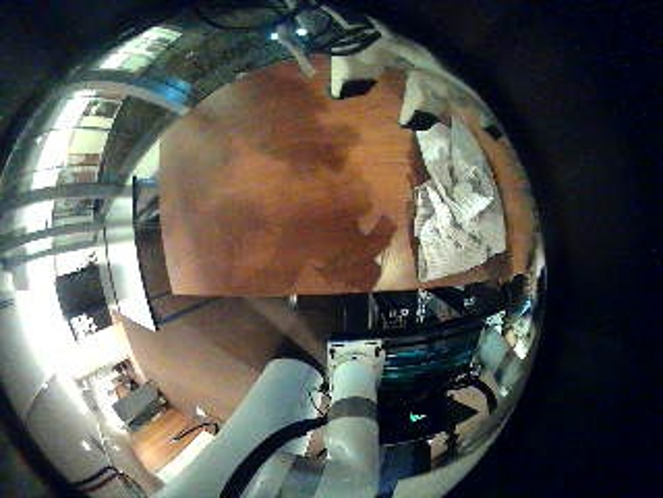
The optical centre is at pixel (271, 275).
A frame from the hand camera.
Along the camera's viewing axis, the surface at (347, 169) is 21.3 centimetres out.
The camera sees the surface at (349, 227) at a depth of 23.5 centimetres.
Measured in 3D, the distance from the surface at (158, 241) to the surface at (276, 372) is 195.8 centimetres.
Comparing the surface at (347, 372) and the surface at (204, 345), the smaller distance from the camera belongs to the surface at (347, 372).
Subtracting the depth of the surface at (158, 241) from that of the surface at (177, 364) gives 52.2 centimetres.
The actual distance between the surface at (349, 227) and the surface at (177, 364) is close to 306.5 centimetres.
